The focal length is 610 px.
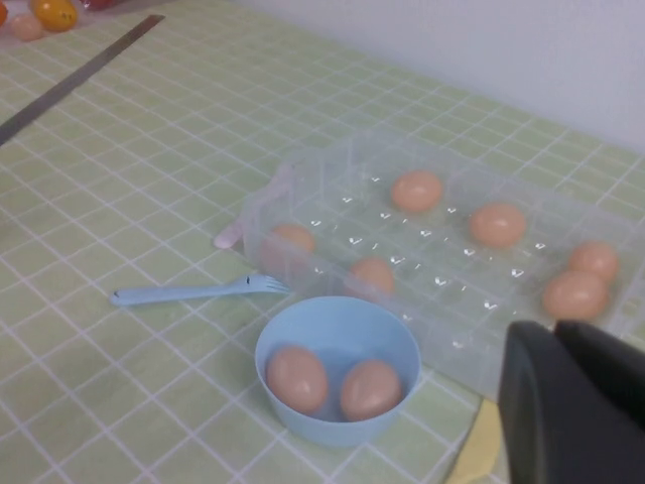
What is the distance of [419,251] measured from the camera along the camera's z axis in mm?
597

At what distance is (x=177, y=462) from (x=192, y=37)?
2.586 feet

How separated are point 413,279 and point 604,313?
0.525 ft

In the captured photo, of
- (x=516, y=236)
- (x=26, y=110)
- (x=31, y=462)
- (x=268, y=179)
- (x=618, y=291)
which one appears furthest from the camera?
(x=26, y=110)

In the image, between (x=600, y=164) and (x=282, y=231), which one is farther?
(x=600, y=164)

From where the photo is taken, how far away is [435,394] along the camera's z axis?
0.470 metres

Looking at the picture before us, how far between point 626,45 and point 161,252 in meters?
0.576

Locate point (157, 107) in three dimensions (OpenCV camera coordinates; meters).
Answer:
(-0.213, -0.193, 0.833)

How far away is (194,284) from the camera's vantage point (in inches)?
22.07

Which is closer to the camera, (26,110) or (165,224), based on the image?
(165,224)

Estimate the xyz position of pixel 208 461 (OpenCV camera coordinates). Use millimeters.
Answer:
(-74, 148, 426)

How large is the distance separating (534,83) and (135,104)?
1.765 feet

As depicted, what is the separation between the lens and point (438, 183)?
2.103 ft

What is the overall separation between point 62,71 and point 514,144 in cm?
66.4

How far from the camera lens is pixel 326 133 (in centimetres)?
77.9

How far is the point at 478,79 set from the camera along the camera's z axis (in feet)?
2.844

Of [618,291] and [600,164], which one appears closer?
[618,291]

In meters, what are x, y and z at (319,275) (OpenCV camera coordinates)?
(0.005, 0.023, 0.513)

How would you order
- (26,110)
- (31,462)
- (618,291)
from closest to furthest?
(31,462)
(618,291)
(26,110)

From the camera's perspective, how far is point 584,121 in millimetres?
792

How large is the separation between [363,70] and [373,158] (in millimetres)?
295

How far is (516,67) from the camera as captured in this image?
2.689 ft

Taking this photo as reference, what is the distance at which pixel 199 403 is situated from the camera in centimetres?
46.4
